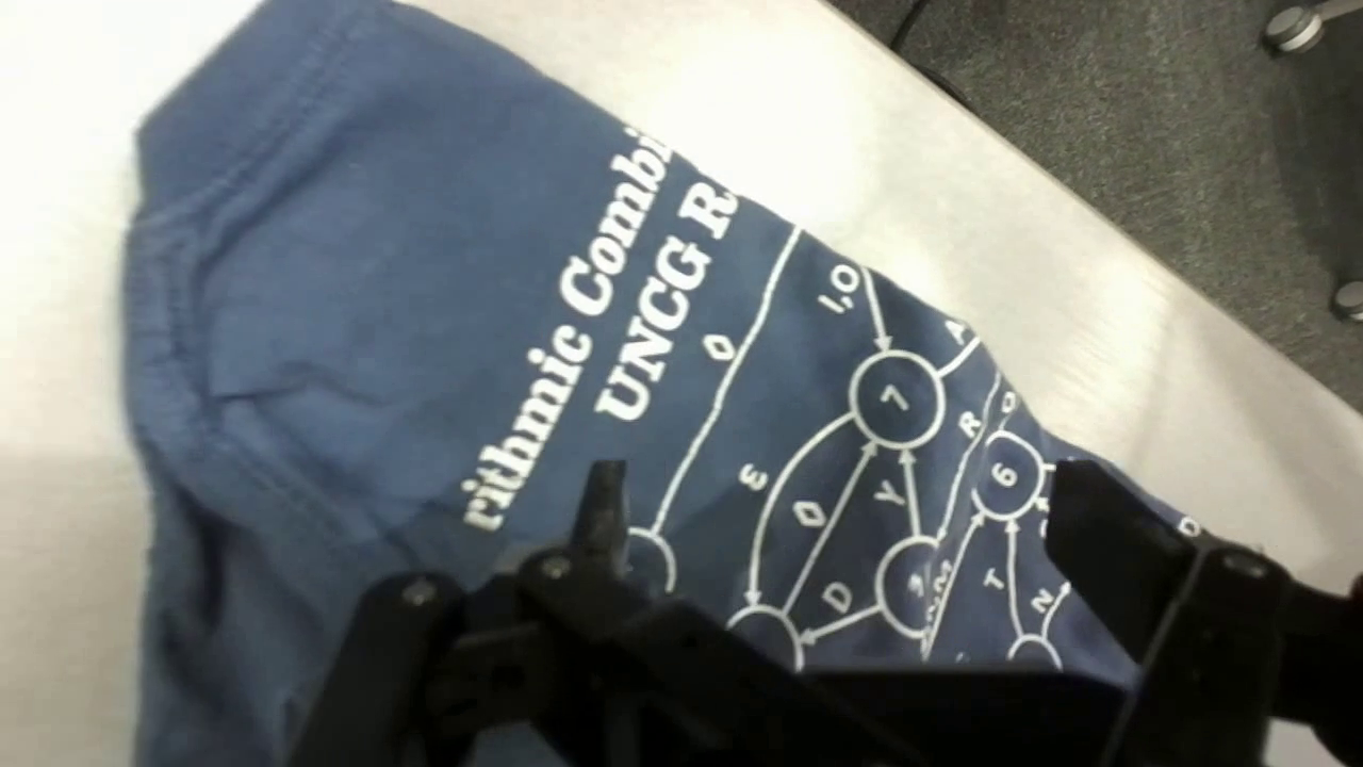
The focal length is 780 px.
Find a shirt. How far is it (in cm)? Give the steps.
Location: (394, 277)
Edges: (125, 396), (959, 319)
Size in the image = sqrt((959 - 125)^2 + (396 - 319)^2) = 838 px
Physical size ≈ 20.7 cm
Distance = focal length * physical size / size in the image = 780 * 20.7 / 838 = 19.3 cm
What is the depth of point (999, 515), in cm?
24.4
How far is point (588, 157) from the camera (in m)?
0.196
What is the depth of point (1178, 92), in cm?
126.5
